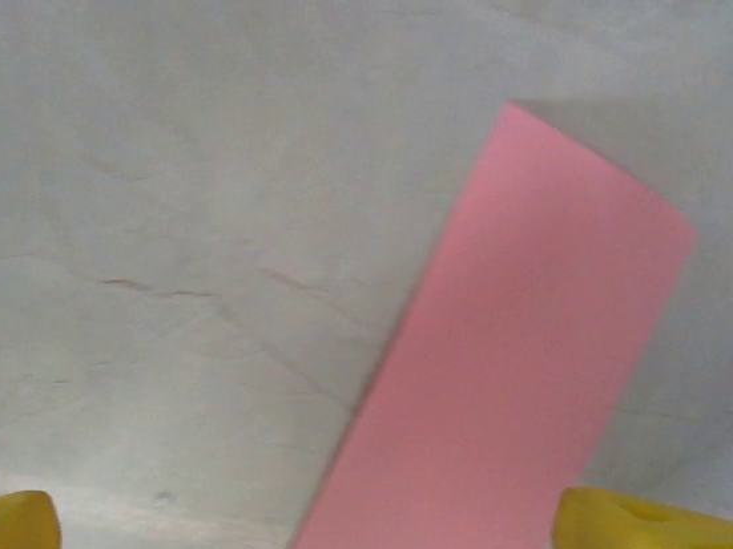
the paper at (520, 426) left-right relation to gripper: right
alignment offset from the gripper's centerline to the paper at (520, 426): right 8.1 cm; down 4.7 cm
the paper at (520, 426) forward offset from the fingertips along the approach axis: 8.8 cm
